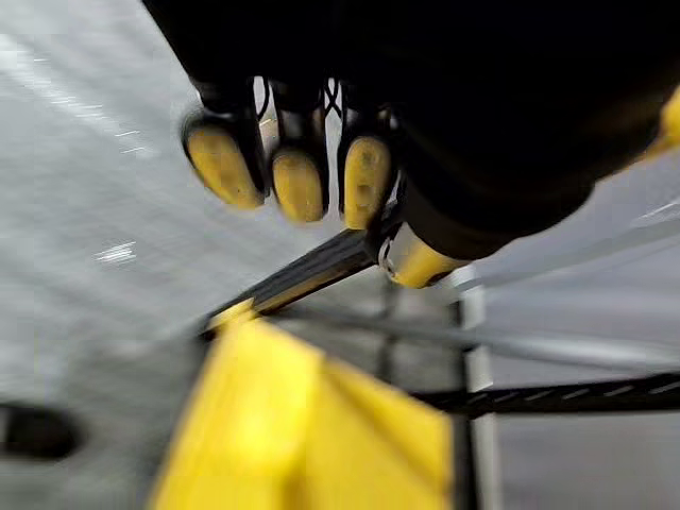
(1) what's the real distance the spot at pixel <657, 91> to the spot at pixel <194, 126>
Tell me briefly.
Solution: Approximately 99 mm.
(2) which is nearer, the spot at pixel <389, 176> or the spot at pixel <657, 91>
Answer in a sentence.
Solution: The spot at pixel <657, 91> is in front.
(3) Need depth of the spot at pixel <309, 177> from the camera. Tell me briefly.
Solution: Roughly 108 mm from the viewpoint.
(4) What's the depth to the spot at pixel <404, 129>? Answer in a sentence.
Solution: It's 69 mm away.
(5) Tell me the distance from the viewpoint to the spot at pixel <194, 126>. Tell me briefly.
Solution: About 89 mm from the camera.
(6) depth of the spot at pixel <192, 125>
Answer in a sentence.
Solution: It's roughly 89 mm from the lens.
(7) Can you estimate how far the spot at pixel <404, 129> is from the spot at pixel <309, 199>? Tell me briefly.
Solution: Around 53 mm.
